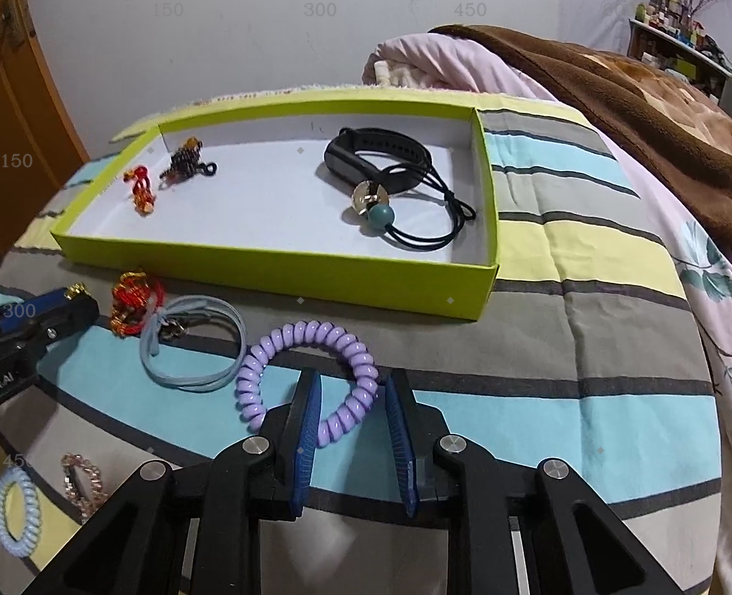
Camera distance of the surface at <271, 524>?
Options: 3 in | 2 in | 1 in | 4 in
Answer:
4 in
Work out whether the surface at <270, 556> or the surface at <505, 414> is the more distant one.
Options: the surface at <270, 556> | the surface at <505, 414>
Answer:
the surface at <505, 414>
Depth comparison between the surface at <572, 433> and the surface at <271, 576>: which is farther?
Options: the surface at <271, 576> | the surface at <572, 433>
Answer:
the surface at <572, 433>
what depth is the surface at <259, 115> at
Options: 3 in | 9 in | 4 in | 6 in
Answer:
9 in
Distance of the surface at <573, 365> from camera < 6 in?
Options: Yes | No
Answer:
Yes
